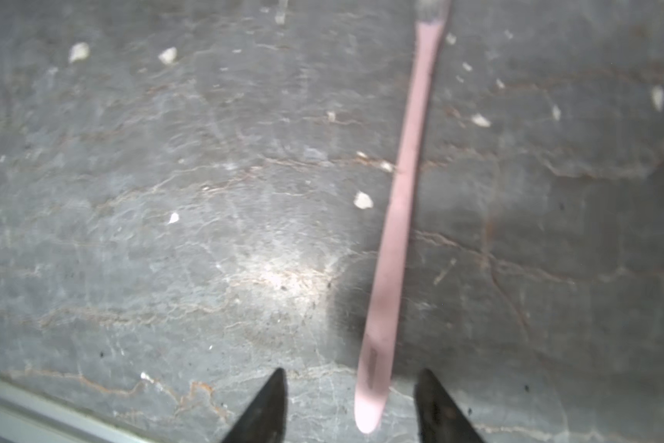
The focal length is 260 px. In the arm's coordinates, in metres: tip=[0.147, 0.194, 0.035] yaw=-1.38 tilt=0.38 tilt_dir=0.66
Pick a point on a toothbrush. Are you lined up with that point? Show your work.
Toothbrush: at (381, 325)
Going straight down, the gripper lands at: (368, 339)
Gap right in the image ≈ 0.006 m
Gap up in the image ≈ 0.007 m
Image right, in the arm's axes = (cos(yaw), sin(yaw)) = (cos(-1.38), sin(-1.38)) = (0.190, -0.982)
Image up, in the arm's axes = (-sin(yaw), cos(yaw)) = (0.982, 0.190)
Move = gap right × image right + gap up × image up = 0.006 × (0.190, -0.982) + 0.007 × (0.982, 0.190) = (0.008, -0.005) m
Target = tip + move = (0.147, 0.194) + (0.008, -0.005) = (0.155, 0.189) m
Distance to move = √(0.008² + (-0.005)²) = 0.009 m
Lined up (within 0.02 m)? 0.009 < 0.02, so yes
